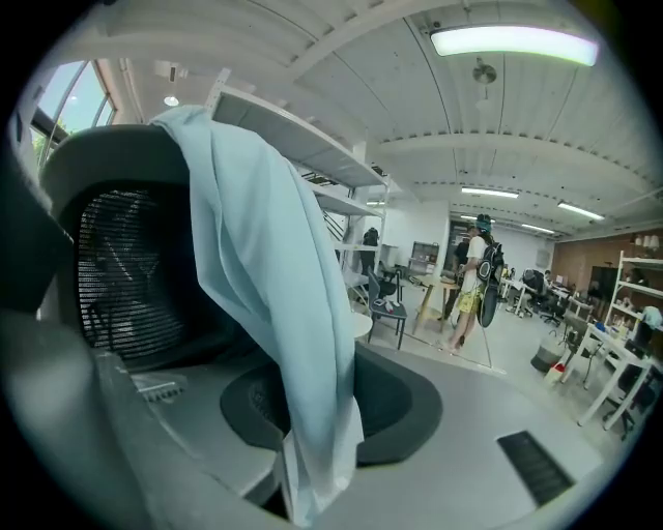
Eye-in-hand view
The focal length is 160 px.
Report the depth value at the point at (410, 276).
[a] 15.9 ft
[b] 9.4 ft
[a]
The point at (358, 135) — depth?
[a] 3.0 ft
[b] 1.4 ft
[c] 6.4 ft
[d] 0.7 ft
[c]
Give me the depth of the point at (348, 242).
[a] 7.8 ft
[b] 15.7 ft
[a]
